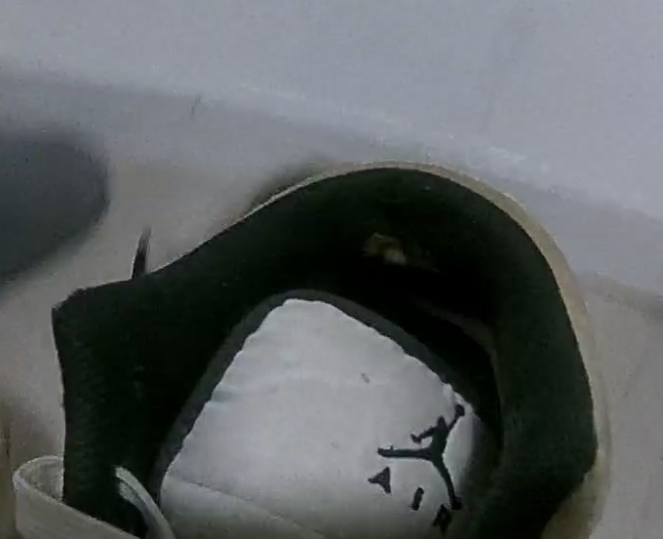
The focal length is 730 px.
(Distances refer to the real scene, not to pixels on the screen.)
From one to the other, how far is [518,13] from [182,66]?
0.221 m

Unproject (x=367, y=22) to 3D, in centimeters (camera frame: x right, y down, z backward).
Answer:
(2.1, -15.1, -42.9)

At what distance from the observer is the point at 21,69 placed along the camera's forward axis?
1.662 ft

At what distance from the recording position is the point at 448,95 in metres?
0.440

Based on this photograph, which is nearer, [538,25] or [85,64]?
[538,25]

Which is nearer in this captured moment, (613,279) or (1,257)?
(1,257)

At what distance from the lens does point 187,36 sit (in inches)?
18.29

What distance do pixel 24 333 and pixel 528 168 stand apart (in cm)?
31.4

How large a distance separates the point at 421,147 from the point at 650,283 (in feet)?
0.593

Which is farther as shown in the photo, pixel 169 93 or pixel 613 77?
pixel 169 93

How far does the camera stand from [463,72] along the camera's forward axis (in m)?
0.429

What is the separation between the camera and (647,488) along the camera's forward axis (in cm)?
33.4

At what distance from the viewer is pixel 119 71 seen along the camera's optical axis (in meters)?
0.491

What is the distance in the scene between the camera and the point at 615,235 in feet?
1.489

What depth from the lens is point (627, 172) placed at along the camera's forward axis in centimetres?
43.0

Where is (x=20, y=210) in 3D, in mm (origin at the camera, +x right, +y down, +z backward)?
(-179, -38, -396)

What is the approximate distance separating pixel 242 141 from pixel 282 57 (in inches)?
2.72
